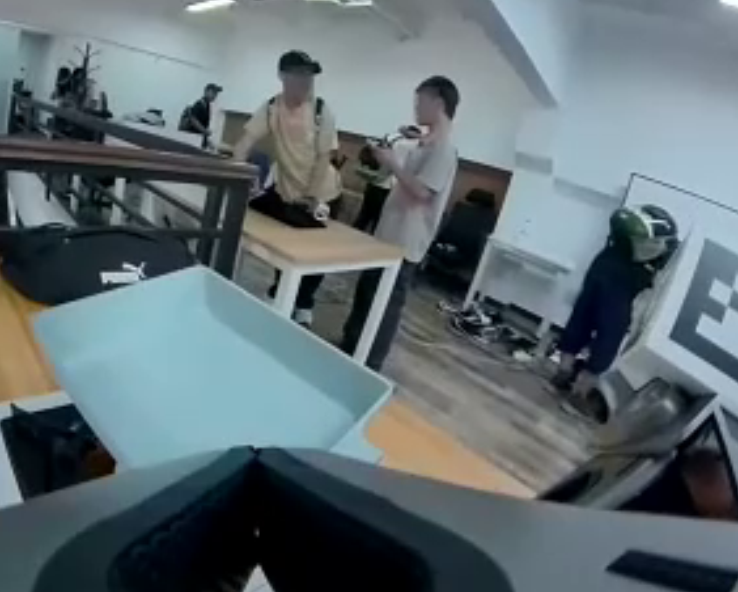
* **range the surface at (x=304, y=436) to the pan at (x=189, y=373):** 9.2 cm
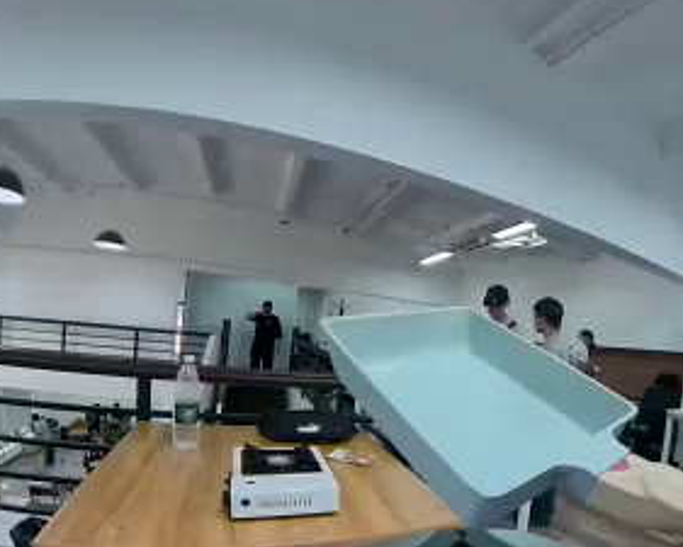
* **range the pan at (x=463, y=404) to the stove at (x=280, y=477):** 75.5 cm
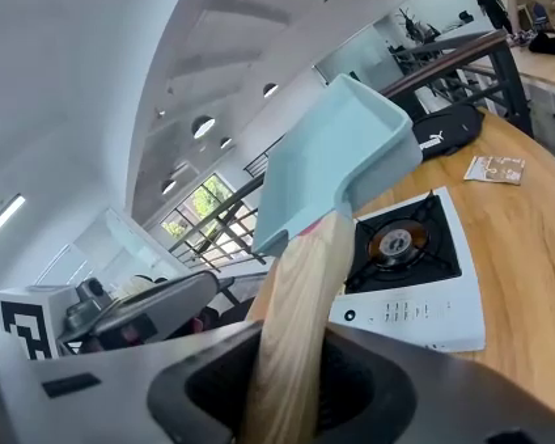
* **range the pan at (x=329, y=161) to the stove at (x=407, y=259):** 25.5 cm
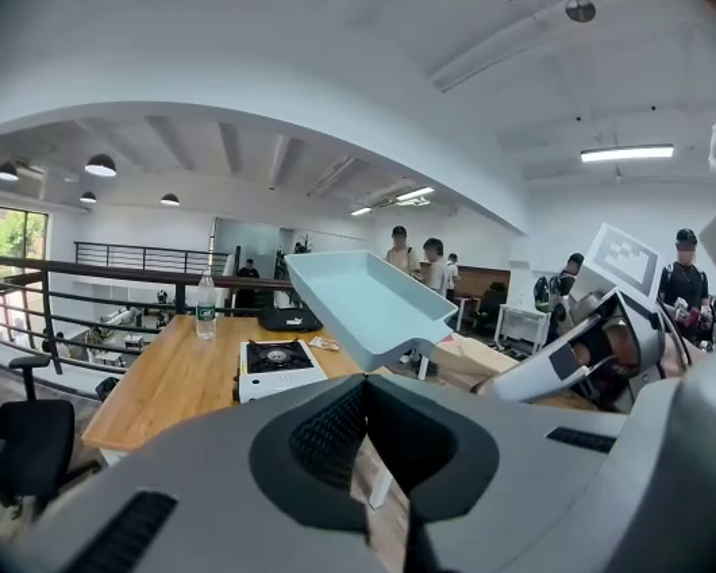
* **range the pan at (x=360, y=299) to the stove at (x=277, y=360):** 51.1 cm
